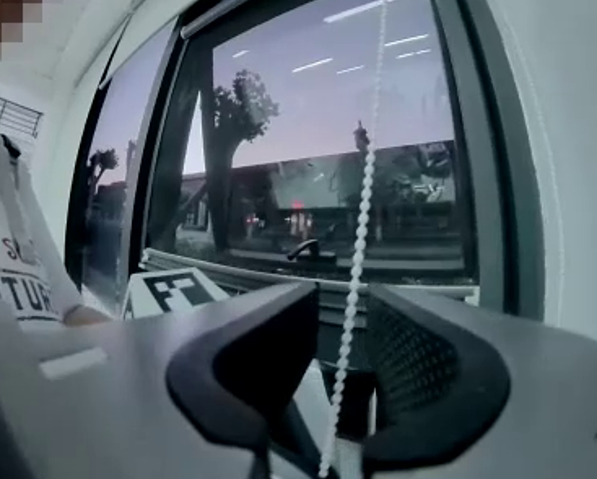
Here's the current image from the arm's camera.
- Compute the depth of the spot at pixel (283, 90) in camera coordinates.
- Maybe 461mm.
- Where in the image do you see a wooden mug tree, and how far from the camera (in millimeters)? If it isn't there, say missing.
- missing
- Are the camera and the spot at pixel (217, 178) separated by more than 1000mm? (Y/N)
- N
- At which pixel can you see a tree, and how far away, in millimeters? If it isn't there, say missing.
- (244, 121), 525mm
